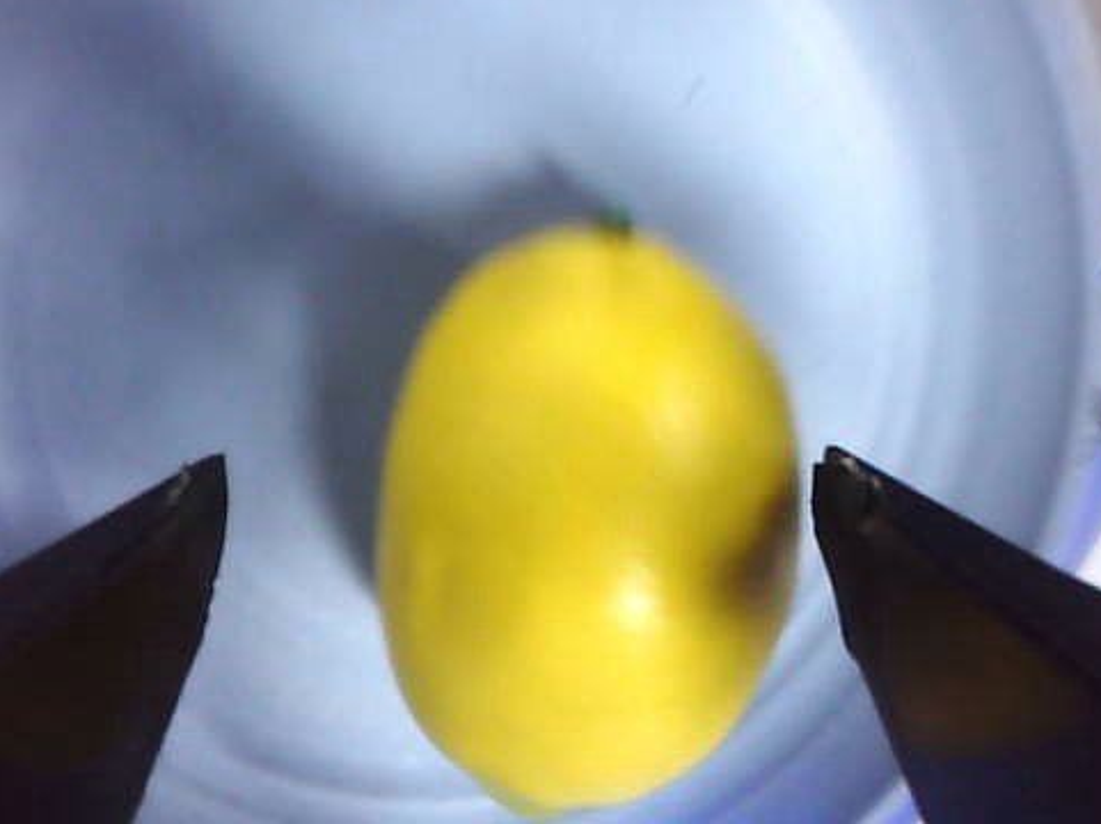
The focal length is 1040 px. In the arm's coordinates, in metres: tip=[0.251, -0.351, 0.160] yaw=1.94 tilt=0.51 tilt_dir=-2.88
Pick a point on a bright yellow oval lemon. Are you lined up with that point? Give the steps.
Bright yellow oval lemon: at (587, 513)
Going straight down, the gripper lands at: (519, 481)
Error right in the picture ≈ 0.009 m
Error up in the picture ≈ -0.004 m
Picture right, in the arm's axes = (cos(yaw), sin(yaw)) = (cos(1.94), sin(1.94)) = (-0.361, 0.933)
Picture up, in the arm's axes = (-sin(yaw), cos(yaw)) = (-0.933, -0.361)
Move = error right × picture right + error up × picture up = 0.009 × (-0.361, 0.933) + (-0.004) × (-0.933, -0.361) = (0.000, 0.010) m
New position = tip + move = (0.251, -0.351) + (0.000, 0.010) = (0.251, -0.341) m
Length of the move = √(0.000² + 0.010²) = 0.010 m
Lined up (within 0.02 m)? 0.010 < 0.02, so yes
